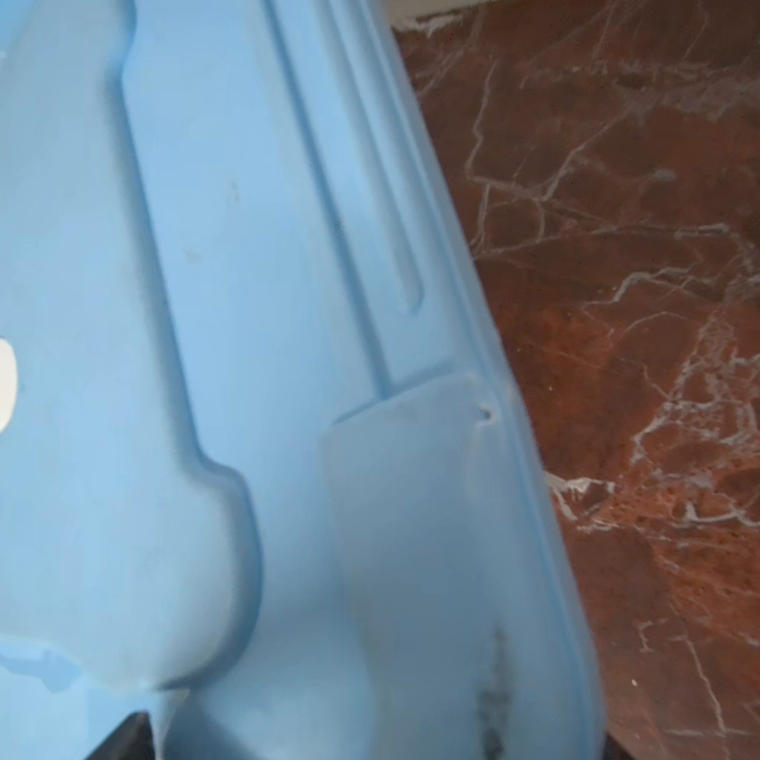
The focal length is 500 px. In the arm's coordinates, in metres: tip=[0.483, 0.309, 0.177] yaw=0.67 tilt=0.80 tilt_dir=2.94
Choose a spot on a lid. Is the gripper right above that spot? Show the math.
Lid: pixel (157, 307)
Spot straight below the gripper: (345, 736)
Offset right in the picture ≈ -0.043 m
Offset up in the picture ≈ 0.083 m
Picture right, in the arm's axes = (cos(yaw), sin(yaw)) = (cos(0.67), sin(0.67)) = (0.784, 0.621)
Picture up, in the arm's axes = (-sin(yaw), cos(yaw)) = (-0.621, 0.784)
Move = offset right × picture right + offset up × picture up = -0.043 × (0.784, 0.621) + 0.083 × (-0.621, 0.784) = (-0.085, 0.038) m
Goal = tip + move = (0.483, 0.309) + (-0.085, 0.038) = (0.398, 0.347) m
Length of the move = √((-0.085)² + 0.038²) = 0.093 m
Lined up (within 0.02 m)? 0.093 ≥ 0.02, so no
